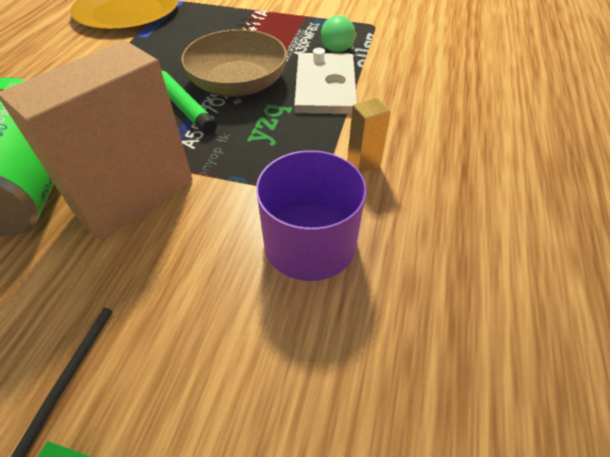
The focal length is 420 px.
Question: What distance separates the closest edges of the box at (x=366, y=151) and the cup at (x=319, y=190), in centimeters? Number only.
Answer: 5.0

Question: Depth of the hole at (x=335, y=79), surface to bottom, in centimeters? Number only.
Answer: 0.8

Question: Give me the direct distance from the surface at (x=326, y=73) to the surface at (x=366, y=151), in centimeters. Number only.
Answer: 14.8

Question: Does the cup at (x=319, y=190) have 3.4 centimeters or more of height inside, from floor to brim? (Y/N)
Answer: Y.

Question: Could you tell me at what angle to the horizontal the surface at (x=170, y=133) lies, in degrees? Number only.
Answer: 90

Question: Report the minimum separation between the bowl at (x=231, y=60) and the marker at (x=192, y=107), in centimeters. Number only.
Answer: 1.2

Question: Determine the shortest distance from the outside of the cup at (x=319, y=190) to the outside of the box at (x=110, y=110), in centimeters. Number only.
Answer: 8.5

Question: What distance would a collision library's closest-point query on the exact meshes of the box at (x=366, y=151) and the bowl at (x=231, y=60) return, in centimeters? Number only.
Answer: 11.5

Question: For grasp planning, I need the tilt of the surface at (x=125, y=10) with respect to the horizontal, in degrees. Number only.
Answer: 0

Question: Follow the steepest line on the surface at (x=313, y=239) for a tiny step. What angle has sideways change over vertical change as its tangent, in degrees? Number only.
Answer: 0

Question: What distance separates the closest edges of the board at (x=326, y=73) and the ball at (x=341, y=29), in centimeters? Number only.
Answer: 0.7

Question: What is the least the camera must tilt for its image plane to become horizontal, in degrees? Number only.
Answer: 39

